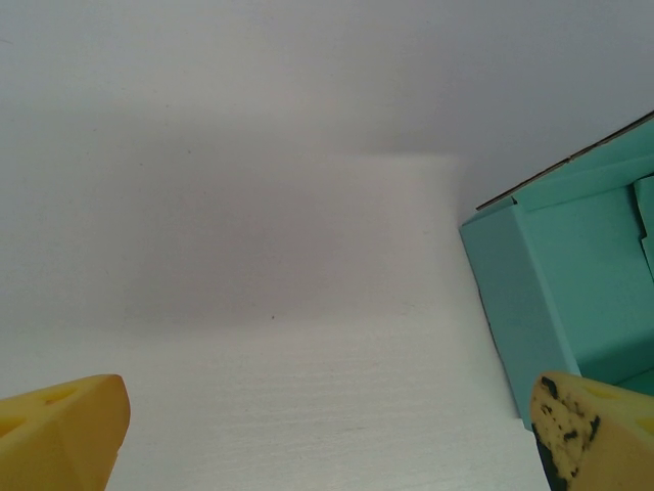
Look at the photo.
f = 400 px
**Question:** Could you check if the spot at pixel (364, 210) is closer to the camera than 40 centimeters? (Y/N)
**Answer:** Y.

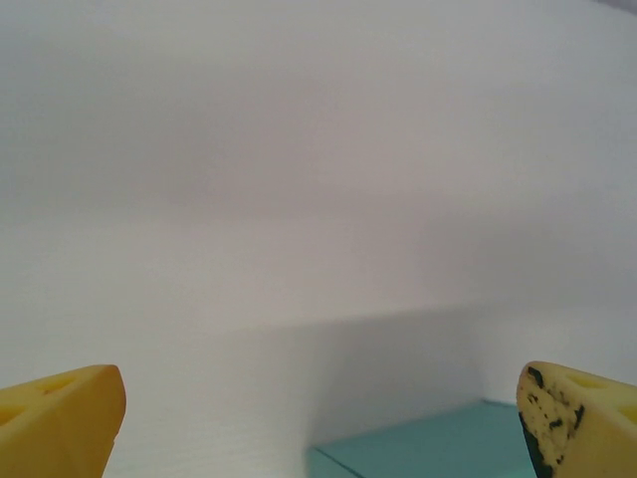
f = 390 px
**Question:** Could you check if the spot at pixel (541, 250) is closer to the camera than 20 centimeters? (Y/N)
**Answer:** N.

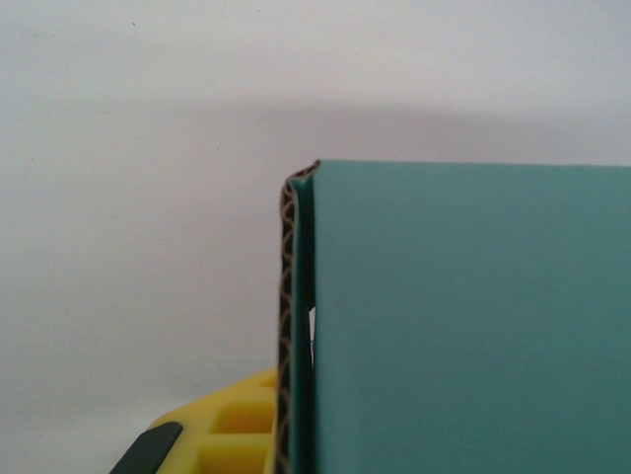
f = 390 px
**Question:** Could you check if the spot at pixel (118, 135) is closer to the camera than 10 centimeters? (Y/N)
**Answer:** N.

